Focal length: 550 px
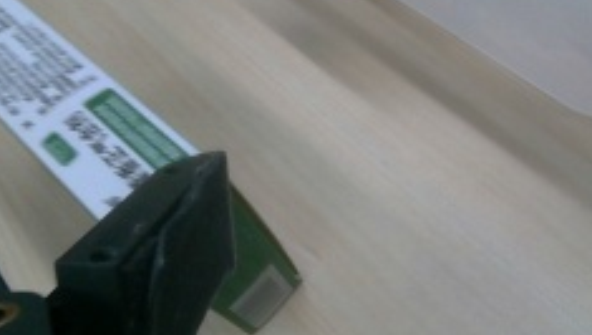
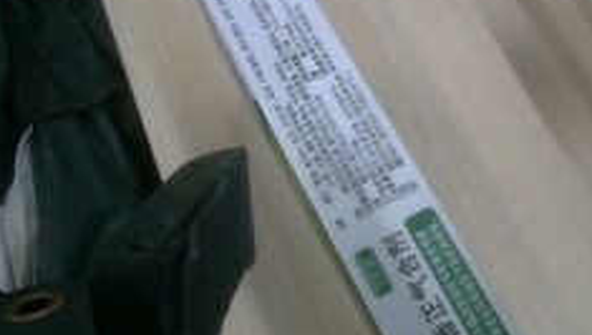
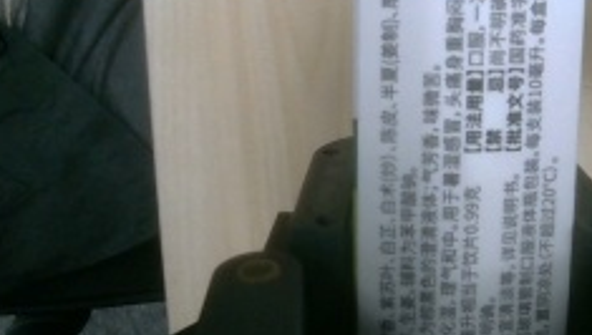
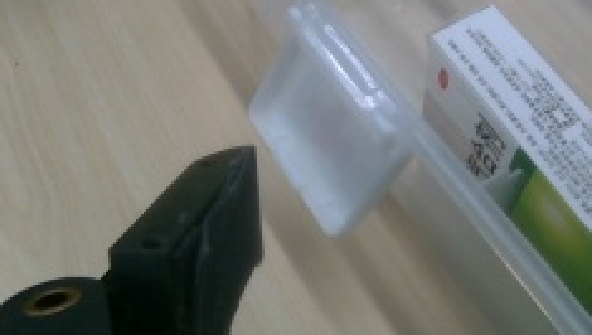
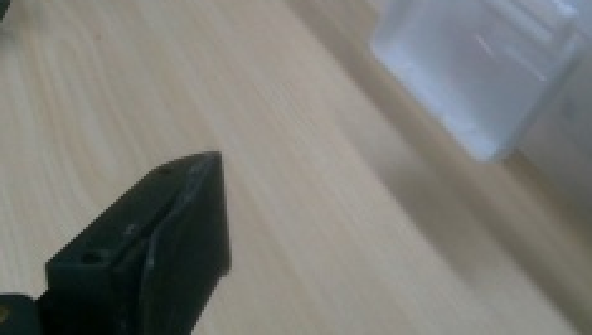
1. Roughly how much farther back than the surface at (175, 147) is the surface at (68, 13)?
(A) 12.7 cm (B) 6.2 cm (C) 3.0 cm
(B)
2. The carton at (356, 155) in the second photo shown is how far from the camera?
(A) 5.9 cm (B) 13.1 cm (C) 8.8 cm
(B)
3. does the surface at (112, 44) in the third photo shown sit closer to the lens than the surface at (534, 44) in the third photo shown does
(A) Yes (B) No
(B)
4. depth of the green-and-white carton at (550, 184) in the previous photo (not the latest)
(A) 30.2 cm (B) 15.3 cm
(B)
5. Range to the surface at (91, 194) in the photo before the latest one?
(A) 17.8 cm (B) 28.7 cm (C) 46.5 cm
(B)
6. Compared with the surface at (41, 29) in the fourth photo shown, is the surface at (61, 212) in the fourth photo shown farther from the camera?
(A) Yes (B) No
(B)
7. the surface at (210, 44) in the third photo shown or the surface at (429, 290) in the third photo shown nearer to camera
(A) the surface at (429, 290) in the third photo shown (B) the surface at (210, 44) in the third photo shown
(A)
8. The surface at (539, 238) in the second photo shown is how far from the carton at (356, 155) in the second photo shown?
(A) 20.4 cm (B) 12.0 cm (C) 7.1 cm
(B)
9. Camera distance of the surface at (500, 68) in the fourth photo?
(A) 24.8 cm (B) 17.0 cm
(B)
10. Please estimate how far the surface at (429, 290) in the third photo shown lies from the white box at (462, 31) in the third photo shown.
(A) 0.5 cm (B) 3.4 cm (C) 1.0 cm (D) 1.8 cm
(B)
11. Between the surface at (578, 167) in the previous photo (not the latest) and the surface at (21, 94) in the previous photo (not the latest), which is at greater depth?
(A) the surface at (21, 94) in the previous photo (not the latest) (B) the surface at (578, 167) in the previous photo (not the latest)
(A)
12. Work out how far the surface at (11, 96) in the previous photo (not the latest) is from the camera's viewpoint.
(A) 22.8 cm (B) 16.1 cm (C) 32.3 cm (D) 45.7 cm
(C)
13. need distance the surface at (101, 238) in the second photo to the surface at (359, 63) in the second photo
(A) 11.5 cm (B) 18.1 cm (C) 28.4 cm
(B)
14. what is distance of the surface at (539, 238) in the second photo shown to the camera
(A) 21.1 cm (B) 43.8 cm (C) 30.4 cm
(A)
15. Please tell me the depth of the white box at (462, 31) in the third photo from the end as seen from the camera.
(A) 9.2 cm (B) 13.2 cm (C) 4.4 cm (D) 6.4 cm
(D)
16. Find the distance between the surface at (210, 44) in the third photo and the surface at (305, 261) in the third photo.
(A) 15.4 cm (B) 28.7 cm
(A)
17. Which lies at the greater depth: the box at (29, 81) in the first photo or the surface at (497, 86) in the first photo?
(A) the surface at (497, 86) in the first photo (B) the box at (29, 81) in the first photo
(A)
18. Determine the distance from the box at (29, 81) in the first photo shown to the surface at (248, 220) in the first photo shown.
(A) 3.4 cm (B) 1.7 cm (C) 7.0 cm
(C)
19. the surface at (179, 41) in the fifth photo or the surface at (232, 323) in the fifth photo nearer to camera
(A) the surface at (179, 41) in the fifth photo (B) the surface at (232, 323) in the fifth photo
(B)
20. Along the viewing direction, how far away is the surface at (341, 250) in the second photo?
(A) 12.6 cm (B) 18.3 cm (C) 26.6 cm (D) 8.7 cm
(A)
